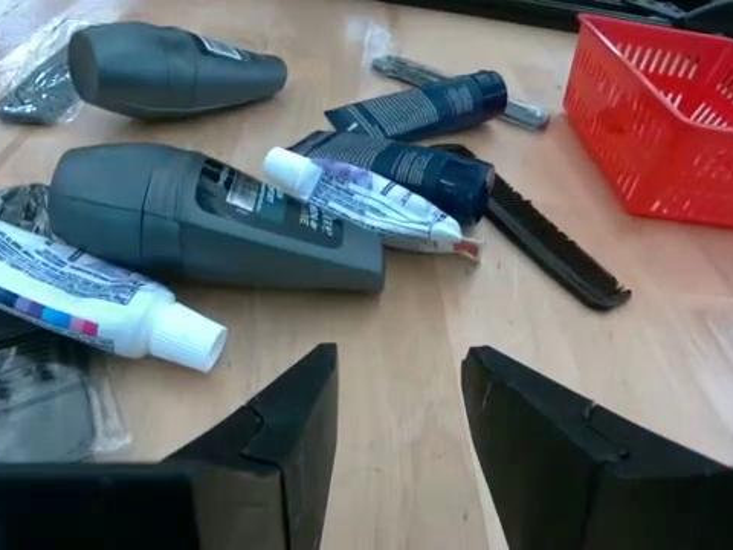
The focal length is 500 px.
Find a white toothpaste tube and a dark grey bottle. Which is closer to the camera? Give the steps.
White toothpaste tube: at (20, 272), depth ≈ 14.5 cm
Dark grey bottle: at (153, 71), depth ≈ 23.0 cm
Compare the depths: 14.5 < 23.0
Closer to the camera: white toothpaste tube
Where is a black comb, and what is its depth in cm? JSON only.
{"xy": [564, 260], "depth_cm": 21.6}
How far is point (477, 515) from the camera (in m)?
0.136
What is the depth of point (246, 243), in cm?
15.7
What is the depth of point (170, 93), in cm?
23.7
